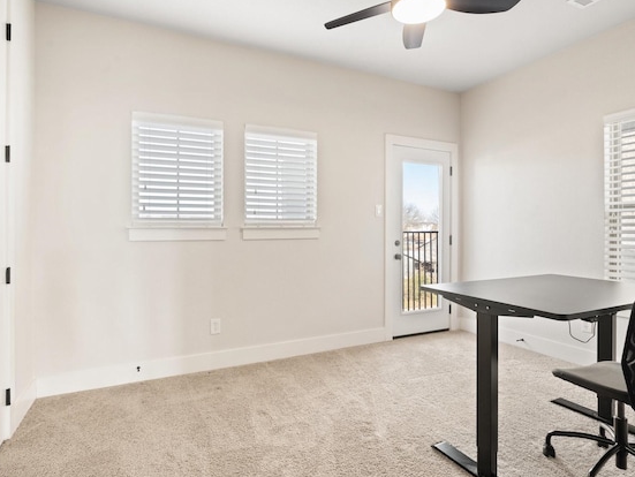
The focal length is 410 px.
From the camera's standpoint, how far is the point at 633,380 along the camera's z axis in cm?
166

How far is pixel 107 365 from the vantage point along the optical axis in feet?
10.2

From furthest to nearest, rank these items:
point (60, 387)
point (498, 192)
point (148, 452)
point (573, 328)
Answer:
point (498, 192)
point (573, 328)
point (60, 387)
point (148, 452)

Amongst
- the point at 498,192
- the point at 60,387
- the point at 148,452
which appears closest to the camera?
the point at 148,452

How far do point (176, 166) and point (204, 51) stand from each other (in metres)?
1.02

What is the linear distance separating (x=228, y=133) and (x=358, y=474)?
2.74 meters

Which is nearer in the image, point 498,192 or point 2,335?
point 2,335

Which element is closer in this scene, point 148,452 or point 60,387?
point 148,452

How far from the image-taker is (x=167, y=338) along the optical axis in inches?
130

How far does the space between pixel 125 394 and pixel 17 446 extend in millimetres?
741

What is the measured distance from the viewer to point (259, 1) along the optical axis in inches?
113

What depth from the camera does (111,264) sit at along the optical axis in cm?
313

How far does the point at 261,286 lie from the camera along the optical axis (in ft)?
12.1

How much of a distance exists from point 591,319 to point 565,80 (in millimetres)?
2642

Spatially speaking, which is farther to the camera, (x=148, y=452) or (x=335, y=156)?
(x=335, y=156)

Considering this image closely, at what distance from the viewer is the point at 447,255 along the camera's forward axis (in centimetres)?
476

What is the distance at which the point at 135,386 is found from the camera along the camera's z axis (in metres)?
3.11

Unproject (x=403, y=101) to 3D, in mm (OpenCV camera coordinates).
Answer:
(947, -1494, 4438)

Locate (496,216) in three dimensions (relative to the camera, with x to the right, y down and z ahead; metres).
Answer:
(1.94, -0.24, 4.41)

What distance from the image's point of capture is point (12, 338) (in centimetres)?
239

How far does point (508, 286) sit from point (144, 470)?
2.20 m

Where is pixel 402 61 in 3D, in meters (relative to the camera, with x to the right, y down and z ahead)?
(0.83, -1.71, 3.92)

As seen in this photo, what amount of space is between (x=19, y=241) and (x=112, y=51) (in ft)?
5.16
